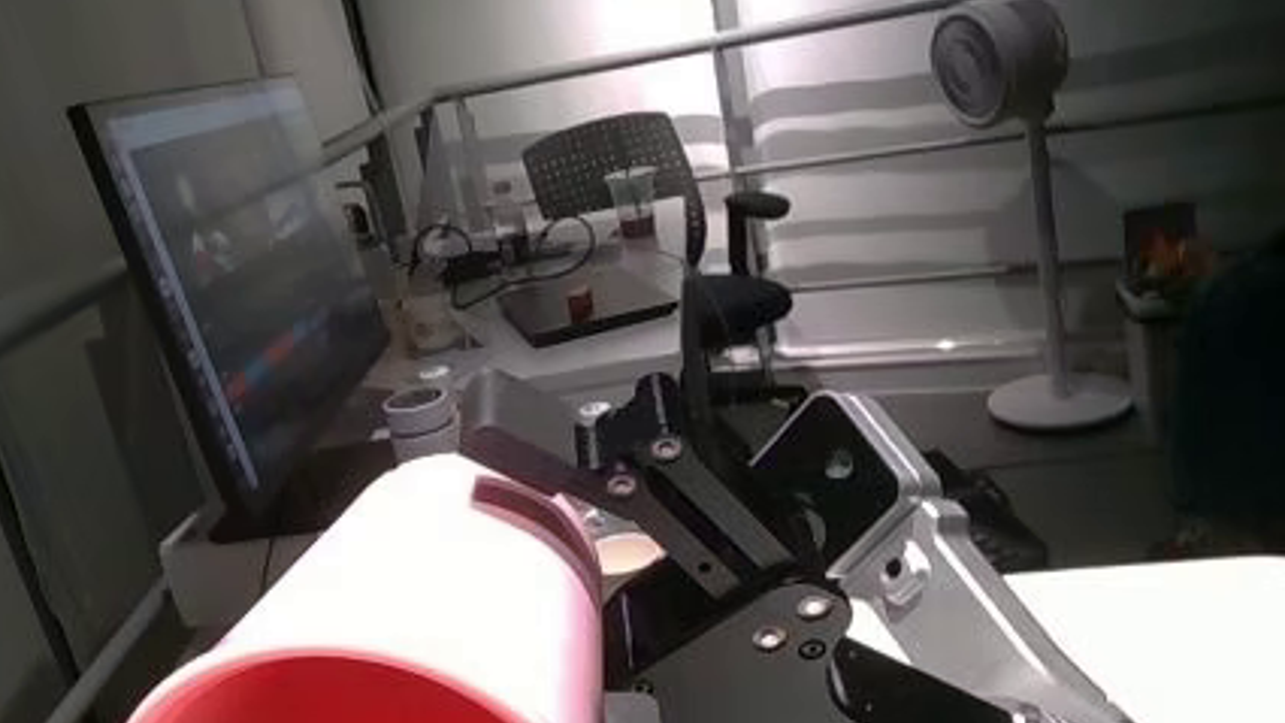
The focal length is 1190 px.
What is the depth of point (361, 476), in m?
1.333
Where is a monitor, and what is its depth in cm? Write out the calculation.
Location: (216, 186)
Edge pixels: (179, 91), (316, 437)
Apparent size = √((316 - 179)² + (437 - 91)²) = 372 px
True size ≈ 36.0 cm
Distance = focal length · true size / apparent size = 1190 · 36.0 / 372 = 115.2 cm
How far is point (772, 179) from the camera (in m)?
3.174
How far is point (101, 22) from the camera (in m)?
1.793
